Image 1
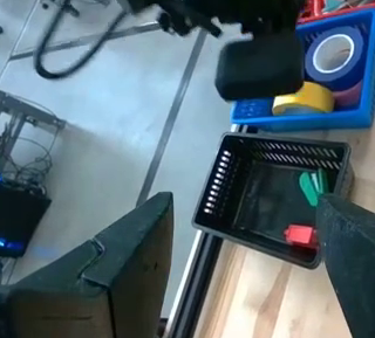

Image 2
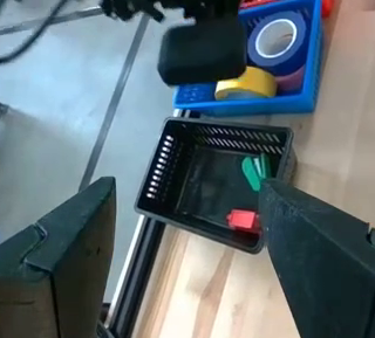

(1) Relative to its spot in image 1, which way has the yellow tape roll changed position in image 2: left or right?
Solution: left
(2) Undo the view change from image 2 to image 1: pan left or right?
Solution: right
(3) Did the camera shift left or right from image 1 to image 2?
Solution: right
